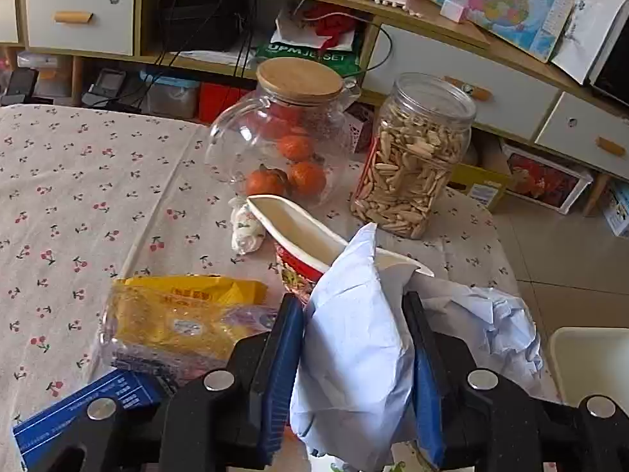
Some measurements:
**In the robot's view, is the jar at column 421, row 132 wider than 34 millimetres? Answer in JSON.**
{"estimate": true}

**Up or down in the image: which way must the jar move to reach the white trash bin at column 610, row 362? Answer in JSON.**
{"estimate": "down"}

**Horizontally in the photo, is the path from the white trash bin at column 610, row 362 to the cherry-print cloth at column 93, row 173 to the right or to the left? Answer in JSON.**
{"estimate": "left"}

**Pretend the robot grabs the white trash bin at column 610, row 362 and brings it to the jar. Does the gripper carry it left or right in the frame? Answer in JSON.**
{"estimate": "left"}

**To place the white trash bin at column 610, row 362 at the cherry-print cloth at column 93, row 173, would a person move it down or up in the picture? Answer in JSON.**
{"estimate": "up"}

